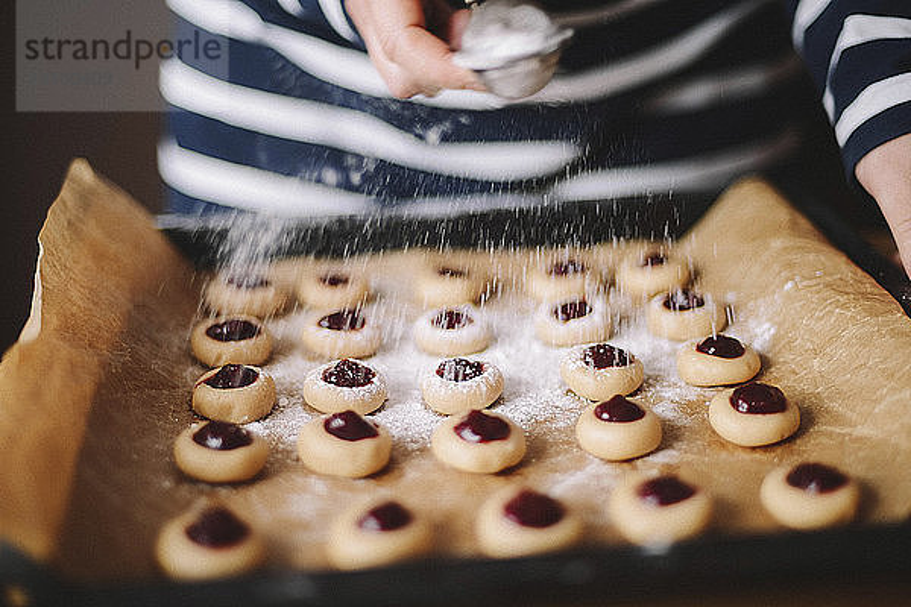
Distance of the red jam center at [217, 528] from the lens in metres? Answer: 0.536 m
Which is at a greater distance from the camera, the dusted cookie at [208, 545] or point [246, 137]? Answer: point [246, 137]
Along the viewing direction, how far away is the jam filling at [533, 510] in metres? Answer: 0.547 m
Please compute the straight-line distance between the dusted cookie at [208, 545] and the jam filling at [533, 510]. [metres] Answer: 0.126 m
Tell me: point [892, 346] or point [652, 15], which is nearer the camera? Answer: point [892, 346]
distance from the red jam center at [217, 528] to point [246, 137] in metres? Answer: 0.308 m
